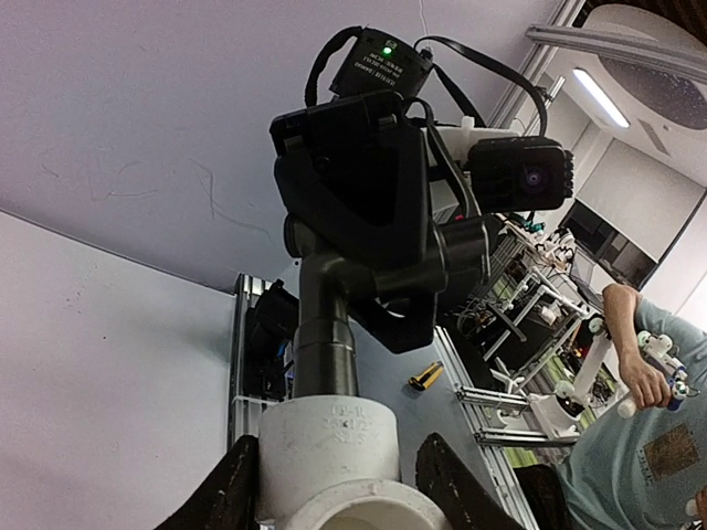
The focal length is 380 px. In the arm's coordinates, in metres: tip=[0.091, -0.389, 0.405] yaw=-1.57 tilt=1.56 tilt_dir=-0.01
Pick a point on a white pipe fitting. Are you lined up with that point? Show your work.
White pipe fitting: pixel (331, 442)
Spot straight below the gripper: (345, 448)
Gap right in the image ≈ -0.010 m
Gap up in the image ≈ -0.009 m
Image right, in the arm's axes = (cos(yaw), sin(yaw)) = (cos(-1.57), sin(-1.57)) = (0.001, -1.000)
Image up, in the arm's axes = (-sin(yaw), cos(yaw)) = (1.000, 0.001)
Move = gap right × image right + gap up × image up = -0.010 × (0.001, -1.000) + (-0.009) × (1.000, 0.001) = (-0.009, 0.010) m
New position = tip + move = (0.091, -0.389) + (-0.009, 0.010) = (0.082, -0.379) m
Length of the move = √((-0.009)² + 0.010²) = 0.013 m
Lined up (within 0.02 m)? 0.013 < 0.02, so yes
